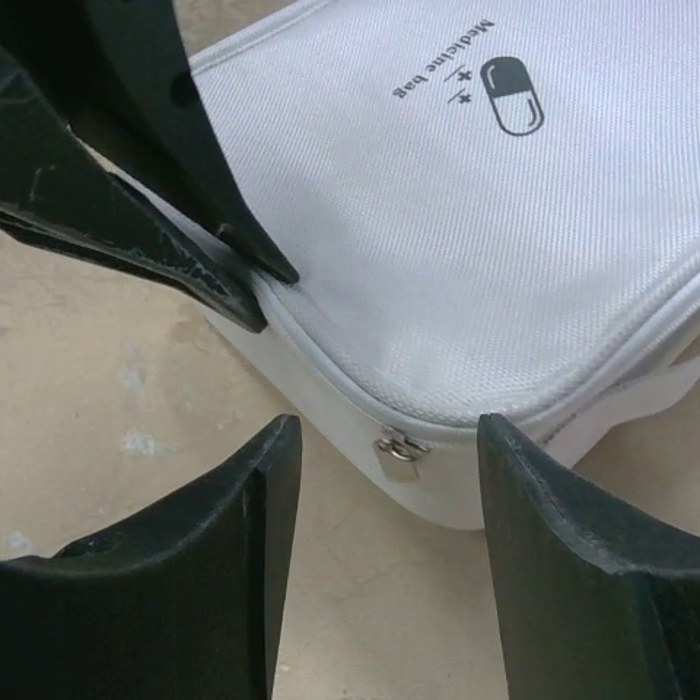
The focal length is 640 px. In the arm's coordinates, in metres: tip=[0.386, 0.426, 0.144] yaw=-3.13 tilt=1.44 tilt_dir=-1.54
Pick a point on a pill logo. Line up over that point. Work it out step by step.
Pill logo: at (505, 73)
Where the gripper would land: (408, 487)
Error right in the image: about 0.042 m
Error up in the image: about 0.155 m
Image right, in the arm's axes = (cos(yaw), sin(yaw)) = (cos(-3.13), sin(-3.13)) = (-1.000, -0.012)
Image up, in the arm's axes = (-sin(yaw), cos(yaw)) = (0.012, -1.000)
Move = error right * image right + error up * image up = 0.042 * (-1.000, -0.012) + 0.155 * (0.012, -1.000) = (-0.040, -0.156) m
Target = tip + move = (0.386, 0.426) + (-0.040, -0.156) = (0.346, 0.270) m
Length of the move = sqrt((-0.040)^2 + (-0.156)^2) = 0.161 m
Already lined up (within 0.02 m)? 0.161 >= 0.02, so no
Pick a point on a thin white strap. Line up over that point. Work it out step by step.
Thin white strap: at (626, 400)
Where the gripper would land: (408, 487)
Error right in the image: about 0.069 m
Error up in the image: about 0.028 m
Image right, in the arm's axes = (cos(yaw), sin(yaw)) = (cos(-3.13), sin(-3.13)) = (-1.000, -0.012)
Image up, in the arm's axes = (-sin(yaw), cos(yaw)) = (0.012, -1.000)
Move = error right * image right + error up * image up = 0.069 * (-1.000, -0.012) + 0.028 * (0.012, -1.000) = (-0.069, -0.029) m
Target = tip + move = (0.386, 0.426) + (-0.069, -0.029) = (0.317, 0.397) m
Length of the move = sqrt((-0.069)^2 + (-0.029)^2) = 0.075 m
Already lined up (within 0.02 m)? 0.075 >= 0.02, so no
